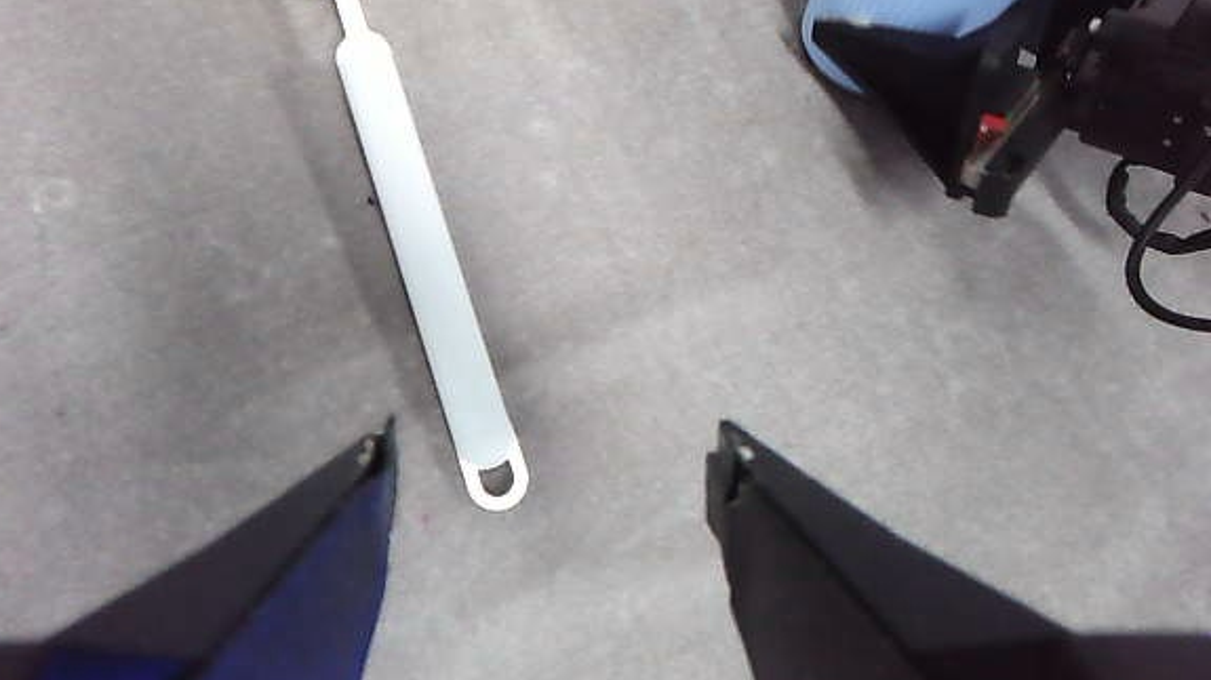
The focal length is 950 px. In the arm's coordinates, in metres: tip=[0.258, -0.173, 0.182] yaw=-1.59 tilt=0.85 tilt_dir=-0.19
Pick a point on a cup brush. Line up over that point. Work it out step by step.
Cup brush: pixel (415, 207)
Spot straight below the gripper: (447, 615)
Error right in the image ≈ -0.018 m
Error up in the image ≈ 0.123 m
Image right, in the arm's axes = (cos(yaw), sin(yaw)) = (cos(-1.59), sin(-1.59)) = (-0.019, -1.000)
Image up, in the arm's axes = (-sin(yaw), cos(yaw)) = (1.000, -0.019)
Move = error right * image right + error up * image up = -0.018 * (-0.019, -1.000) + 0.123 * (1.000, -0.019) = (0.123, 0.016) m
New position = tip + move = (0.258, -0.173) + (0.123, 0.016) = (0.381, -0.157) m
Distance to move = sqrt(0.123^2 + 0.016^2) = 0.124 m
Lined up already (within 0.02 m)? 0.124 >= 0.02, so no
